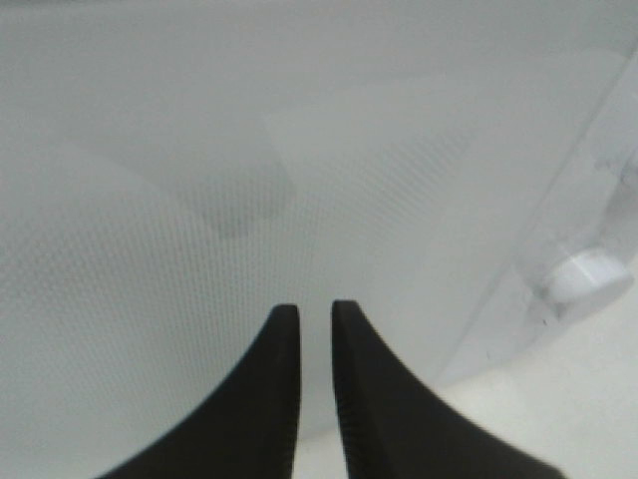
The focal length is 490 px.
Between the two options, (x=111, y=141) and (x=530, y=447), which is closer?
(x=111, y=141)

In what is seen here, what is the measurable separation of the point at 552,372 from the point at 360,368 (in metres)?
0.271

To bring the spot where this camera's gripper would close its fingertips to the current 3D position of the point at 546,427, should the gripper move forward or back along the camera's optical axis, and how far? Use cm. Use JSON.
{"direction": "forward", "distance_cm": 16.5}

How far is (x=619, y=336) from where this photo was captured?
1.083 ft

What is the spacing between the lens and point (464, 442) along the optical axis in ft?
0.211

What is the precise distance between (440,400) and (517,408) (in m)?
0.252

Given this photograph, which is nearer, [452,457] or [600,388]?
[452,457]

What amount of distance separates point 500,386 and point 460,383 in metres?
0.026

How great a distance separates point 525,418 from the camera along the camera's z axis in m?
0.289

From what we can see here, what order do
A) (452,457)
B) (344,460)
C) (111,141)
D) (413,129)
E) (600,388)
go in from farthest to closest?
(600,388)
(344,460)
(413,129)
(111,141)
(452,457)

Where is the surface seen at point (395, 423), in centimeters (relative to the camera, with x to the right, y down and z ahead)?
(1.1, 2.9, 7.0)

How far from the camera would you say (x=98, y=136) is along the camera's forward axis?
0.103 meters

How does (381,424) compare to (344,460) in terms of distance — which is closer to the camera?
(381,424)

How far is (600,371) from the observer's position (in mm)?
312

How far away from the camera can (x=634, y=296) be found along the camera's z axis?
353mm

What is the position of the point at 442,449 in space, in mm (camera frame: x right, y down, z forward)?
(16, 29, 63)

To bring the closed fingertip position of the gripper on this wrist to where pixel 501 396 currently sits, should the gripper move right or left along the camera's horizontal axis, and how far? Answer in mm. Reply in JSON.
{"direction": "right", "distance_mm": 110}

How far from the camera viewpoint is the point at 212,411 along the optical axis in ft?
0.246

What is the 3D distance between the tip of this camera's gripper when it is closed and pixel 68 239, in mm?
64

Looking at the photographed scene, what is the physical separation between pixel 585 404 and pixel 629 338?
66mm

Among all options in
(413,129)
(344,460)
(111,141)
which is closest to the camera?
(111,141)

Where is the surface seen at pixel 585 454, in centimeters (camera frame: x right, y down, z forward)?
(15.0, 13.2, 27.7)

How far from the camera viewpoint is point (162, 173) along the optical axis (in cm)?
11.4

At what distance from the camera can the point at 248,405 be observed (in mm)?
76

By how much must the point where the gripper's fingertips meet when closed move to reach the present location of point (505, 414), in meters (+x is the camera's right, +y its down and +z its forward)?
(0.110, 0.083, 0.168)

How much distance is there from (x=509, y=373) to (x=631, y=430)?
0.072 metres

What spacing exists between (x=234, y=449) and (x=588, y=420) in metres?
0.296
